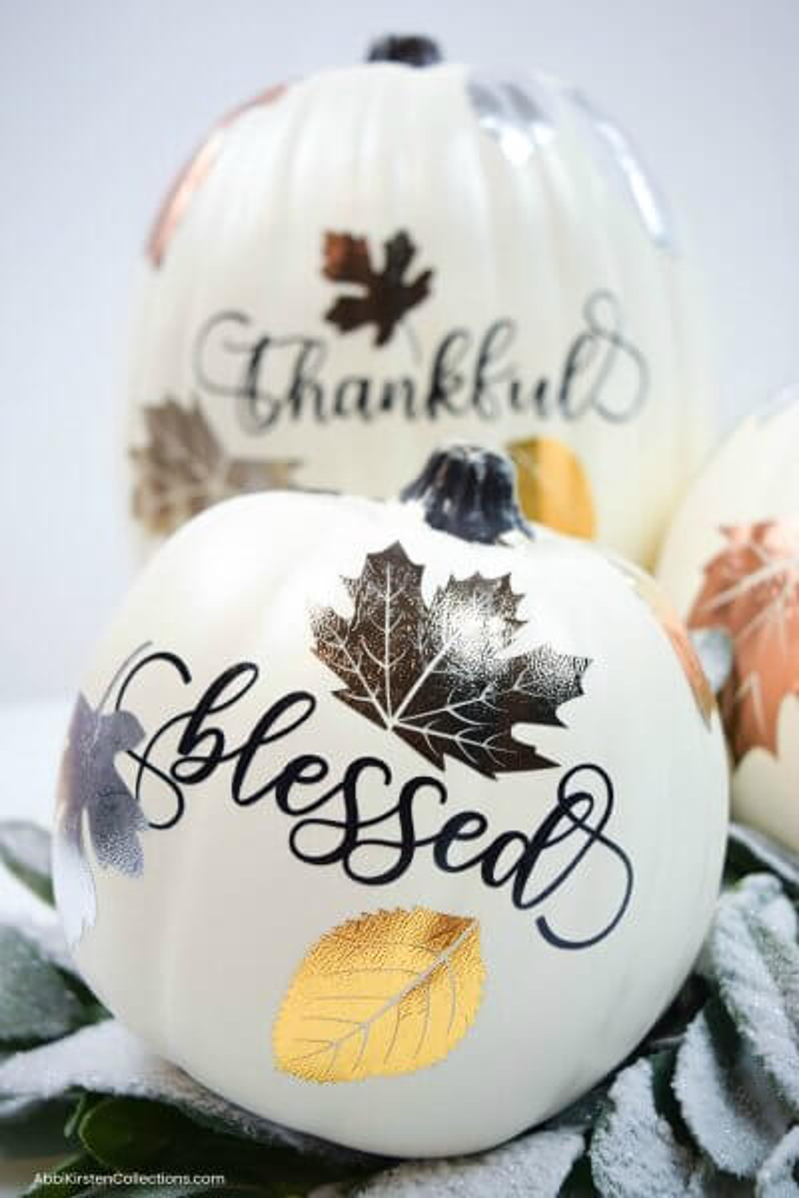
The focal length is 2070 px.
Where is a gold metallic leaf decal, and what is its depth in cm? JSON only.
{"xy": [380, 997], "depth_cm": 59.2}
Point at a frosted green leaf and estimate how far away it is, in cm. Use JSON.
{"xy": [486, 1171], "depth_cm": 61.3}
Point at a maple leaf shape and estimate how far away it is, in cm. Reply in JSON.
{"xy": [444, 665], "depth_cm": 59.6}
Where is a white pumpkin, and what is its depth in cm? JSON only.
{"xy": [390, 809], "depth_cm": 58.3}
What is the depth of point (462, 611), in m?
0.606
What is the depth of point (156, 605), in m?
0.628
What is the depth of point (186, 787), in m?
0.595
